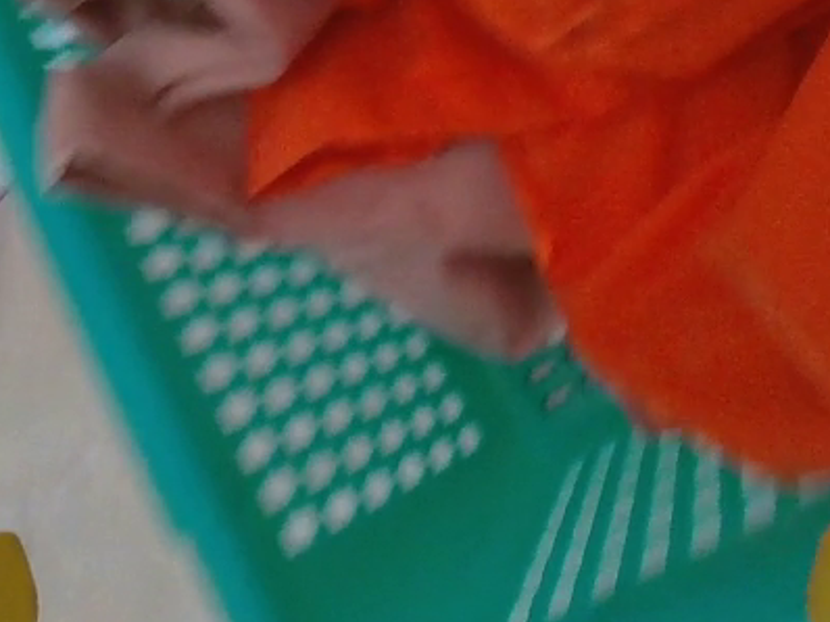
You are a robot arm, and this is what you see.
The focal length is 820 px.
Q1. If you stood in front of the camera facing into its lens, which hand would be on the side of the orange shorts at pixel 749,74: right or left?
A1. left

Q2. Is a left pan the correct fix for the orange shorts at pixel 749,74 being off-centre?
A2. no

